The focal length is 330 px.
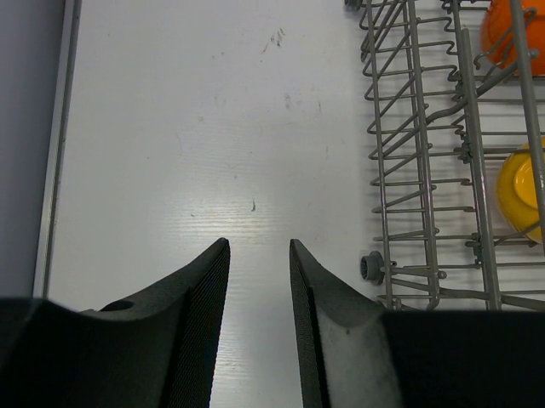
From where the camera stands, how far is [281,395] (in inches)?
13.76

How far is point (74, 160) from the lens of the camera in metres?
0.385

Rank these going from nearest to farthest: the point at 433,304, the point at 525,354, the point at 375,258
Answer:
the point at 525,354 < the point at 433,304 < the point at 375,258

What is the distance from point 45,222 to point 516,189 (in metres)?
0.489

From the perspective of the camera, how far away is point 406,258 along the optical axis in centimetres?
37.7

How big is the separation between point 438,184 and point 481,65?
0.510ft

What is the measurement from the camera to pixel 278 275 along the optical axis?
37.0 centimetres

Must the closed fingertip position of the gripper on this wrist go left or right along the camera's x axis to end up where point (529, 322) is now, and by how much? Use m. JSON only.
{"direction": "right", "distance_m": 0.031}

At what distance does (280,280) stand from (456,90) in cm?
30.4

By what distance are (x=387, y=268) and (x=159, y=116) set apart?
0.308 meters

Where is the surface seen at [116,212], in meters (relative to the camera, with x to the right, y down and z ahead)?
(-0.176, 0.008, 0.377)

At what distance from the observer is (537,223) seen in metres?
0.295

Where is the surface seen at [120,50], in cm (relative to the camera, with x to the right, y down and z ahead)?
(-18.7, -19.3, 40.9)

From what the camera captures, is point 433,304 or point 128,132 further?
point 128,132

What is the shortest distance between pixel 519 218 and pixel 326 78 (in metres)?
0.257

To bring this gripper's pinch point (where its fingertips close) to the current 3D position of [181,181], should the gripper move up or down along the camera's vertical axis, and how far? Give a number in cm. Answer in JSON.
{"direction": "up", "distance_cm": 4.6}

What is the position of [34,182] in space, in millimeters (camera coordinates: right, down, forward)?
(-273, -28, 380)

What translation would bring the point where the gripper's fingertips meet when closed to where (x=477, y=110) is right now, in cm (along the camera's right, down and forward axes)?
(12.4, -7.3, 4.0)

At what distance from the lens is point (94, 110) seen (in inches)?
15.59

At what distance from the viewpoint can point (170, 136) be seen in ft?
1.289

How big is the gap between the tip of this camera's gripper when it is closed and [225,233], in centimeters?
23.2

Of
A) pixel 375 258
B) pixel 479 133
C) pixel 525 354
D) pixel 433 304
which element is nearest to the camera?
pixel 525 354

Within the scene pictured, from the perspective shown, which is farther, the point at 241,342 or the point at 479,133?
the point at 241,342

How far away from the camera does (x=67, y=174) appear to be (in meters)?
0.382

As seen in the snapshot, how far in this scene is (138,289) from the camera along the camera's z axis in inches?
14.31

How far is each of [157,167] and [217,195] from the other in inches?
3.08
